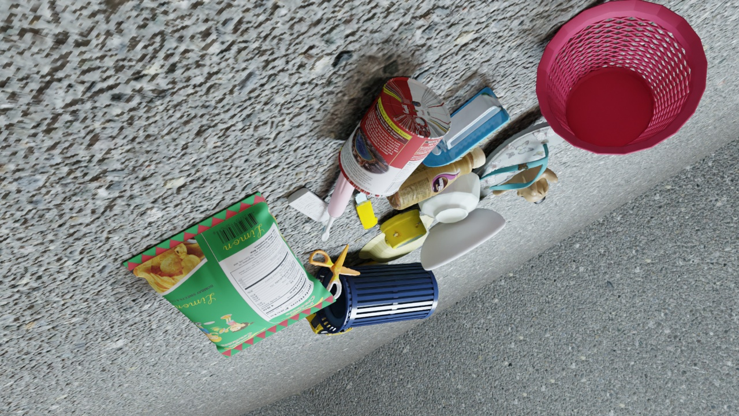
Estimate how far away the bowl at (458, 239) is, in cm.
100.1
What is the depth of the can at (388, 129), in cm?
61.1
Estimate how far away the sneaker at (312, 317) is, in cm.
122.4
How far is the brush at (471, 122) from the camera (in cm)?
72.6
